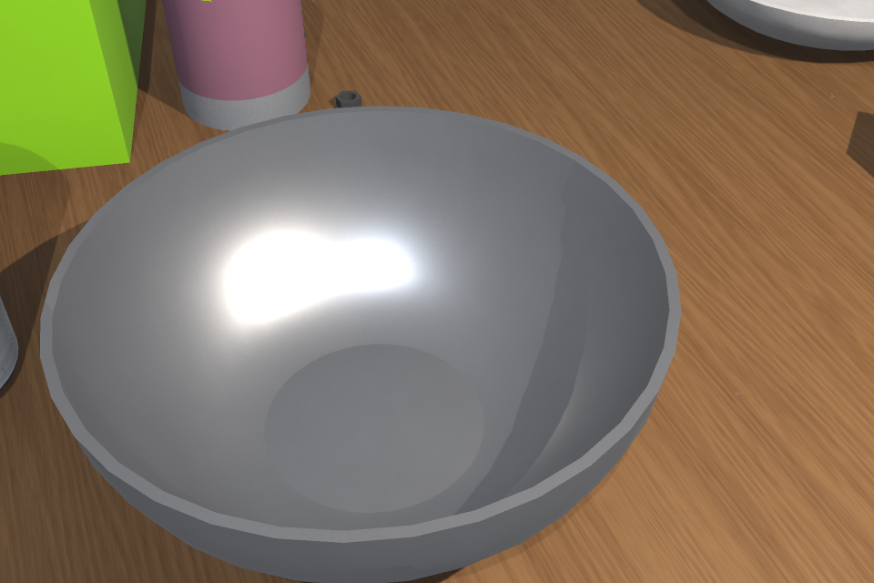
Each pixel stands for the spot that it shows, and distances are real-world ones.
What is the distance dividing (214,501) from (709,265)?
195mm

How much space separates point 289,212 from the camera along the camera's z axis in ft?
1.167

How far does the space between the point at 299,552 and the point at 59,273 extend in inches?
4.41

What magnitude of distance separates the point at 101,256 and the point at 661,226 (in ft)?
0.669

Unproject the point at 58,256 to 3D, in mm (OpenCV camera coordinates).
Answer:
(-139, -13, 393)

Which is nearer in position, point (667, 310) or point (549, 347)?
point (667, 310)

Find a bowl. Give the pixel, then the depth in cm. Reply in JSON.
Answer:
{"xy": [361, 340], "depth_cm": 35.3}

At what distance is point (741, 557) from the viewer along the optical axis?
294mm

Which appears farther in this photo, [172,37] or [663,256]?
[172,37]

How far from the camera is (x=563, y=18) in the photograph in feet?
1.707

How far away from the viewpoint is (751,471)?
316 millimetres

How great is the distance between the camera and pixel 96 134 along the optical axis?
42.5cm

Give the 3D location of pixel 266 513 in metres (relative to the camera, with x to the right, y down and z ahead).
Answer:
(-0.048, 0.062, 0.300)

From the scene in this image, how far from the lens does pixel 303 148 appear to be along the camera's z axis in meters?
0.350

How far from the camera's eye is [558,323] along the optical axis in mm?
334

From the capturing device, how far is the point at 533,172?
33.9 centimetres

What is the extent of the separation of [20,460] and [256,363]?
0.076 m

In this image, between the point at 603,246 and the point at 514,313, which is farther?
the point at 514,313
